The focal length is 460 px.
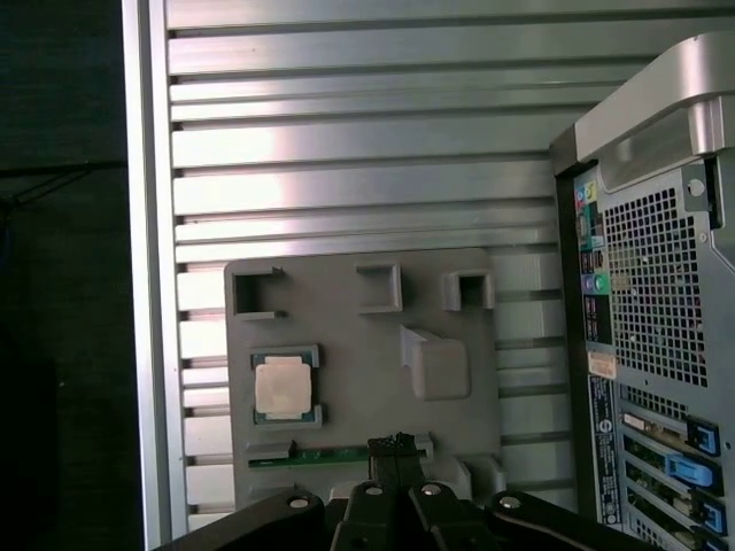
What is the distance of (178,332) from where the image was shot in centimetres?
37.8

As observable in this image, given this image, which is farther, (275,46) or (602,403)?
(275,46)

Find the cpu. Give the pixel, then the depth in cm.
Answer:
(284, 385), 35.4 cm

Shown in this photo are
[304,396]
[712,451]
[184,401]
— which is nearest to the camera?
[712,451]

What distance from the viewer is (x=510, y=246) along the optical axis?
0.38 meters

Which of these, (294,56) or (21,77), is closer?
(294,56)

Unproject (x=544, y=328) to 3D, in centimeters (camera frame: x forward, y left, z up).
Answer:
(38.2, -15.1, -4.1)

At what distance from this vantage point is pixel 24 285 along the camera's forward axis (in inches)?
47.29

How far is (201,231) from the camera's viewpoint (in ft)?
1.25

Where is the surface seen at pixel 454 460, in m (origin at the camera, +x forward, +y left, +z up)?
(0.369, -0.072, -0.147)

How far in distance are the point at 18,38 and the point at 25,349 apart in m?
0.85

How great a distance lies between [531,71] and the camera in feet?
1.28

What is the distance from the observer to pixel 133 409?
3.907 feet

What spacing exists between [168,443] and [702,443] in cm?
36.9

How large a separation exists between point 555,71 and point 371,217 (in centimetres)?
20.3

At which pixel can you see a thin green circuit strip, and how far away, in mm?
(310, 456), 353 mm

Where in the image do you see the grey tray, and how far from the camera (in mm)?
(345, 320), 373 mm

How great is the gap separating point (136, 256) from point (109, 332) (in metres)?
0.97

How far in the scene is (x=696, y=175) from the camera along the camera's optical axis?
0.755 feet

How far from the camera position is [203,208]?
0.38 metres
